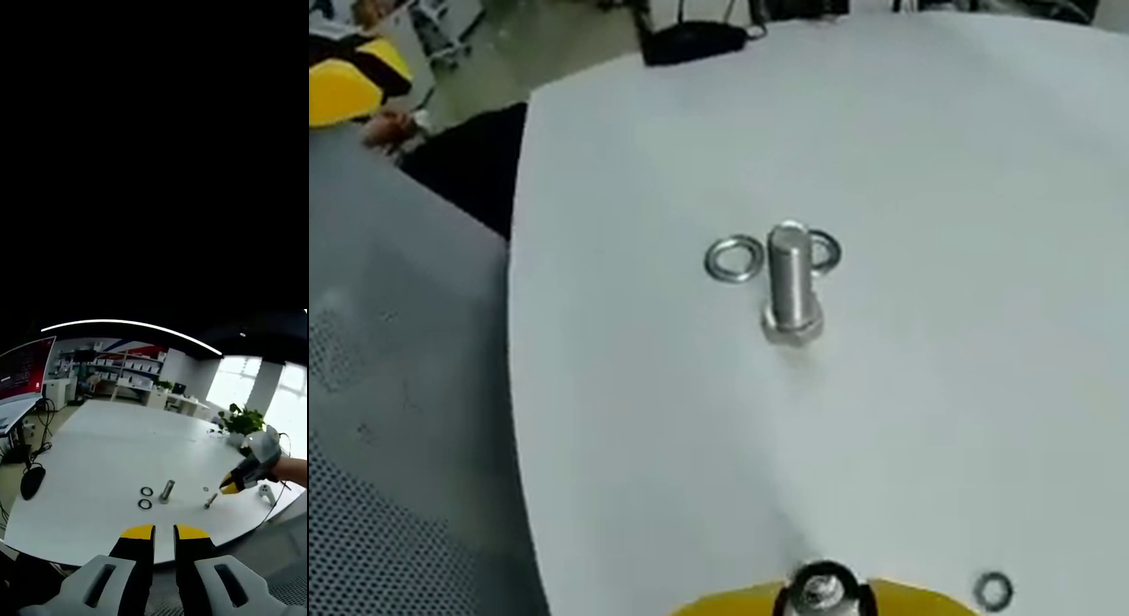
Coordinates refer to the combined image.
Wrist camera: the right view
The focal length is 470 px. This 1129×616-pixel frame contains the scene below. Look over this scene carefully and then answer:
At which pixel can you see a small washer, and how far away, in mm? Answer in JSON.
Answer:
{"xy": [995, 593], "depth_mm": 154}

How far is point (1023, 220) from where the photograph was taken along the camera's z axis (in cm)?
27.7

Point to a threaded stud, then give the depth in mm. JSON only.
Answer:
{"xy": [791, 281], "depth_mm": 210}

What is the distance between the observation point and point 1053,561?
15.5 centimetres

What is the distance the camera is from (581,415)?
241mm

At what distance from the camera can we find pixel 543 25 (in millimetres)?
3510

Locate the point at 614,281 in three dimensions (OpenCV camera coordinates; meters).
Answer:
(-0.065, -0.018, 0.291)

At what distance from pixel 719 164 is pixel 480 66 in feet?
13.247

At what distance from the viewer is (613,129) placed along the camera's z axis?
40.5cm

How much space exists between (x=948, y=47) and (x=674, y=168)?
1.198 ft

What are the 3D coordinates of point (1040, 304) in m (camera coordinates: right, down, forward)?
(0.189, -0.008, 0.236)

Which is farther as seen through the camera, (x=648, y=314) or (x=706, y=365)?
(x=648, y=314)

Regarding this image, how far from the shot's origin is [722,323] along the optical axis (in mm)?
260

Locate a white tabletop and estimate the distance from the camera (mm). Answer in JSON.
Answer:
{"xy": [1062, 243], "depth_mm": 261}

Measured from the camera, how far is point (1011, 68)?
417 millimetres

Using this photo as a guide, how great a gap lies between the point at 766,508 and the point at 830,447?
42 millimetres

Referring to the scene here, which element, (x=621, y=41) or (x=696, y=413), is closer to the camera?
(x=696, y=413)

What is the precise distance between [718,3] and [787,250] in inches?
88.09

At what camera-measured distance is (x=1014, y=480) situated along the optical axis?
0.182m

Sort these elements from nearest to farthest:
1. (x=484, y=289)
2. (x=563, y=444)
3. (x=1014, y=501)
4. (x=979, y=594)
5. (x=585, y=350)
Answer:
1. (x=979, y=594)
2. (x=1014, y=501)
3. (x=563, y=444)
4. (x=585, y=350)
5. (x=484, y=289)
